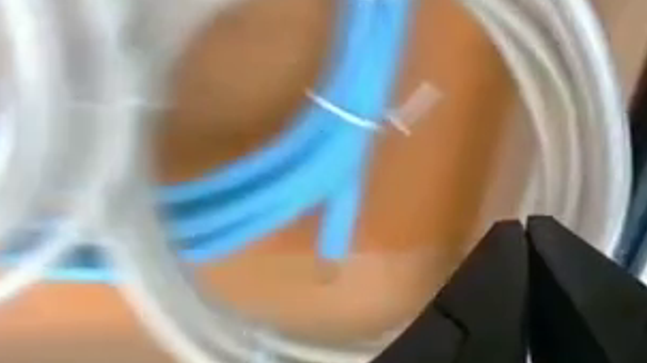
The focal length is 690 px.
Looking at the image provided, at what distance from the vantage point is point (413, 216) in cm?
23.2

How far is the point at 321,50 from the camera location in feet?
0.648

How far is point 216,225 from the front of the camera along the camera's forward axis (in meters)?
0.214

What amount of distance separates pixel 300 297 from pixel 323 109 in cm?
6.6

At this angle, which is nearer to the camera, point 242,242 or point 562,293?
point 562,293

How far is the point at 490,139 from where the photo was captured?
21.6 centimetres

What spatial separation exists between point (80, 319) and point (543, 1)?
17.2 cm

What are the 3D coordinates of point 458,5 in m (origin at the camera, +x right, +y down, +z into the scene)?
(0.038, -0.049, 0.188)

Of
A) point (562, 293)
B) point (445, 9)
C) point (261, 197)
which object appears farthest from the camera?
point (261, 197)

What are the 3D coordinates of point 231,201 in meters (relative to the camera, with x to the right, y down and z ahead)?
(-0.026, 0.006, 0.213)

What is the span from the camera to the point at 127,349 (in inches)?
9.31

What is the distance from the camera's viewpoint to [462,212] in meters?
0.232

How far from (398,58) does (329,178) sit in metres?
0.044

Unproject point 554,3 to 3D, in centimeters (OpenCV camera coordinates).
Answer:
(5.6, -4.3, 15.9)

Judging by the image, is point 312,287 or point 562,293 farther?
point 312,287

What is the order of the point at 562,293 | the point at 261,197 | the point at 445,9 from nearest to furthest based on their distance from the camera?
the point at 562,293 < the point at 445,9 < the point at 261,197

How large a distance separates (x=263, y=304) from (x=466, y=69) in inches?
3.86

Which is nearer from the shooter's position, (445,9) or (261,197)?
(445,9)

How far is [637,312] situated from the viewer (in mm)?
68

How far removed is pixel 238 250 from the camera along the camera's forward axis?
0.727ft

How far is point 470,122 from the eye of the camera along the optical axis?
213mm

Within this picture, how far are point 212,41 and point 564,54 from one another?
0.308 feet

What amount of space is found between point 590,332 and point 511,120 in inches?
5.84
